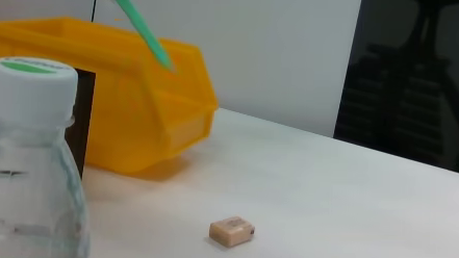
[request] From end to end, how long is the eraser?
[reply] My estimate is 35 mm.
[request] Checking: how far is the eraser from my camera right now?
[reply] I'd say 499 mm.
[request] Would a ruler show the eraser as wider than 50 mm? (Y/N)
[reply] N
